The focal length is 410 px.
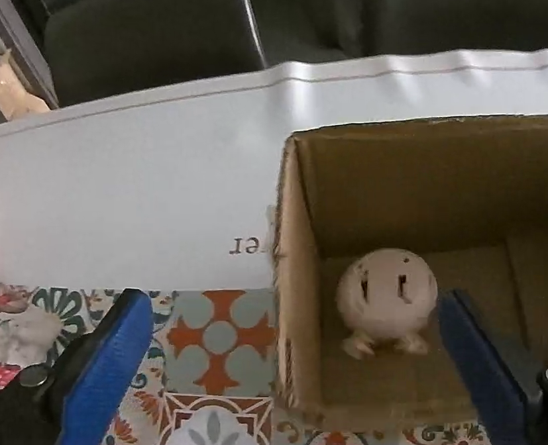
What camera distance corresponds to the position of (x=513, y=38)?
0.556m

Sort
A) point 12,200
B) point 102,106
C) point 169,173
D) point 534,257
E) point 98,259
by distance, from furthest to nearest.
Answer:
point 102,106 → point 12,200 → point 169,173 → point 98,259 → point 534,257

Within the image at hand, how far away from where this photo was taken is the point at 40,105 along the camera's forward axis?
1596 millimetres

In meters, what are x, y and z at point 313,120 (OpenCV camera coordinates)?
(0.044, -0.113, 0.439)

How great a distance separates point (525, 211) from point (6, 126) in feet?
2.435

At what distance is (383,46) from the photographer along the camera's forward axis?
62.2 cm

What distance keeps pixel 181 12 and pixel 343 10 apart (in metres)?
1.138

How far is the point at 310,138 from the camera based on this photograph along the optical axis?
216 mm

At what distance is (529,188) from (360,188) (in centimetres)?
11.9

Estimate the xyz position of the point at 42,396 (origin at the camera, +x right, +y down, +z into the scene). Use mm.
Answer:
(-49, 38, 70)

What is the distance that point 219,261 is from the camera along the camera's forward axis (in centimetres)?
36.9

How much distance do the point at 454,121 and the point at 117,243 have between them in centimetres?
33.8

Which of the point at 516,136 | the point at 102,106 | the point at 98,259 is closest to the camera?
the point at 516,136

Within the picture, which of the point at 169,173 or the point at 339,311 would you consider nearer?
the point at 339,311

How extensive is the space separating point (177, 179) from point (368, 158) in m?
0.262

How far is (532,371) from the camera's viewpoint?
0.071 m

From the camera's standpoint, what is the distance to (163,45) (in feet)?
1.760

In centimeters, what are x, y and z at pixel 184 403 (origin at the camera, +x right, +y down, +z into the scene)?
(-7.3, 14.7, 30.2)

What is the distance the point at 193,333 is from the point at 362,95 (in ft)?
1.031

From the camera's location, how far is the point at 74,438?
2.63 inches

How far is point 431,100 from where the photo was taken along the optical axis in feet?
1.385

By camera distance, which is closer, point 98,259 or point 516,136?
point 516,136

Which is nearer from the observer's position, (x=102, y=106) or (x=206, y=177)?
(x=206, y=177)
